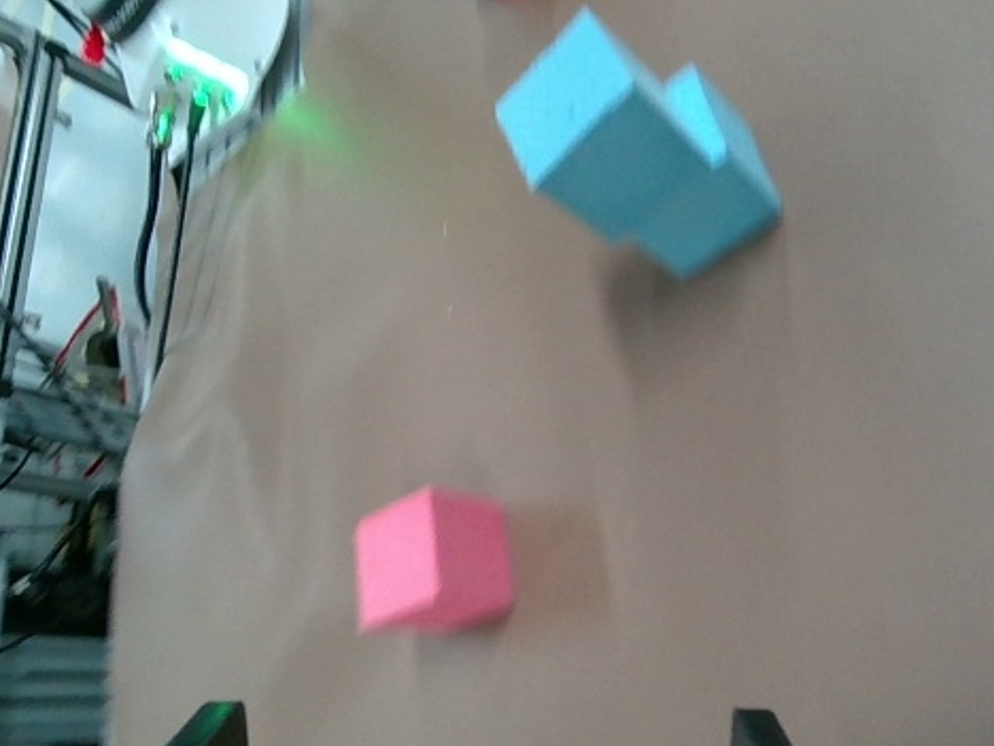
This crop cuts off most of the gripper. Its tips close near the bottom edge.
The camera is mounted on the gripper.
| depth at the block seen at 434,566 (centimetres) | 40.9 |
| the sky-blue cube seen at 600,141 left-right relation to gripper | right |
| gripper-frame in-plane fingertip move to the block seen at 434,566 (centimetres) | 4.5 left, 3.8 down |
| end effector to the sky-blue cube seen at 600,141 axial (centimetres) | 19.5 |
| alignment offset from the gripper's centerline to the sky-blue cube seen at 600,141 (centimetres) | 3.3 right, 15.6 up |
